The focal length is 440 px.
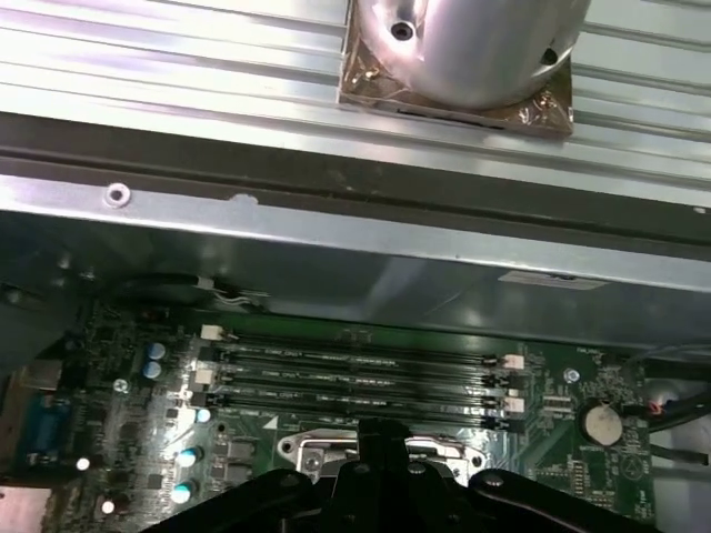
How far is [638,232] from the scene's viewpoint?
3.56 inches

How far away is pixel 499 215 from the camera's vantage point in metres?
0.088

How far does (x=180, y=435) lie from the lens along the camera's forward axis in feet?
0.682

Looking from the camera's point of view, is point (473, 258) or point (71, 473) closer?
point (473, 258)

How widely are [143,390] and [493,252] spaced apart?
0.622ft

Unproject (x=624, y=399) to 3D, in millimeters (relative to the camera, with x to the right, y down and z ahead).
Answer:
(147, 69, 236)

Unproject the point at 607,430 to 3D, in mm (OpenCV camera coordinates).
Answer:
(131, 82, 225)

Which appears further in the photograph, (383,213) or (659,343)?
(659,343)

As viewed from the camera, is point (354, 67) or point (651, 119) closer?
point (354, 67)

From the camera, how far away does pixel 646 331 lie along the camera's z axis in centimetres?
18.8

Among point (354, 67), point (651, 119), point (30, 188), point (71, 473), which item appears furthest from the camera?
point (651, 119)

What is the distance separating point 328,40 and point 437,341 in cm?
21.6

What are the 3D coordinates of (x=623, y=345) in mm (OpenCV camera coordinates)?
(139, 38, 225)

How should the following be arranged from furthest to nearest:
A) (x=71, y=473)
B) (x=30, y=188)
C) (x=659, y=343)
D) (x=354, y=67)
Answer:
(x=354, y=67), (x=659, y=343), (x=71, y=473), (x=30, y=188)

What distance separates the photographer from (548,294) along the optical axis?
0.149 m

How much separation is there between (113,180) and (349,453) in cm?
16.9

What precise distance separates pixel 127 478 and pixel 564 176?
0.307 m

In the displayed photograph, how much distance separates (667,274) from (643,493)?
0.642 feet

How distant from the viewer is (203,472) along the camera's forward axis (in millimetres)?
205

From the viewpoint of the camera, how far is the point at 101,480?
7.85 inches

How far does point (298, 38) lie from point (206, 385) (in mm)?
235

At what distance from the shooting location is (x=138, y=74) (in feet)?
0.913

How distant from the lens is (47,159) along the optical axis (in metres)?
0.081
